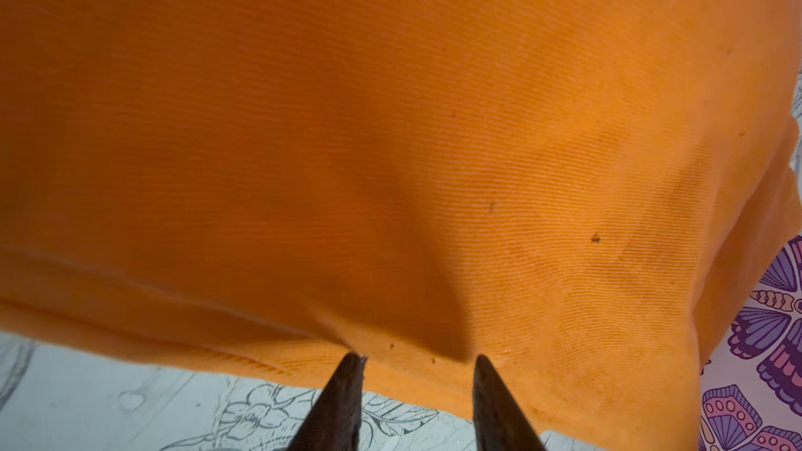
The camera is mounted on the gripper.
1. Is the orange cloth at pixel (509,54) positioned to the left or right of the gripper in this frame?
right
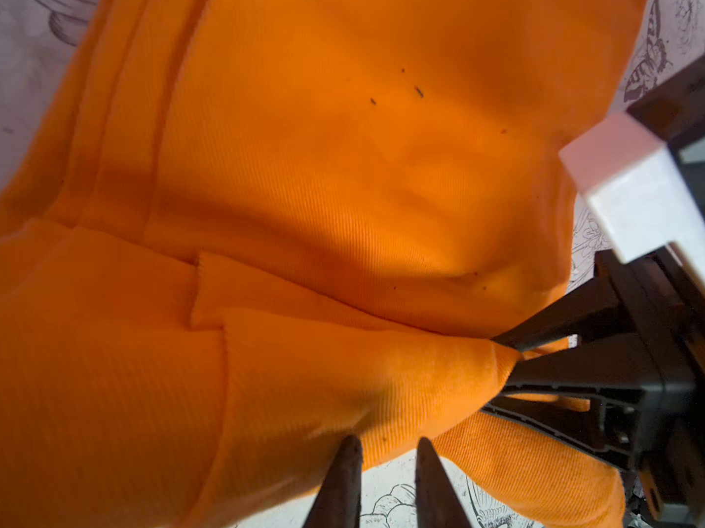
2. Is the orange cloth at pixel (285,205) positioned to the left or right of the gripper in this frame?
left
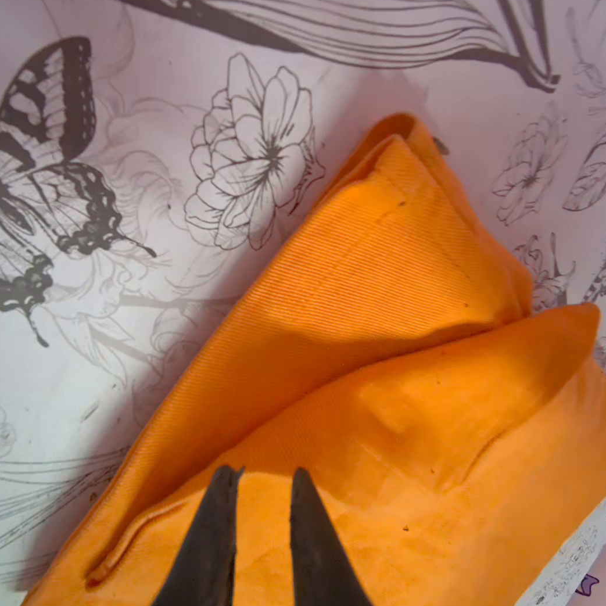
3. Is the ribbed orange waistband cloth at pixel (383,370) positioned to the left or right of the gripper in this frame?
right
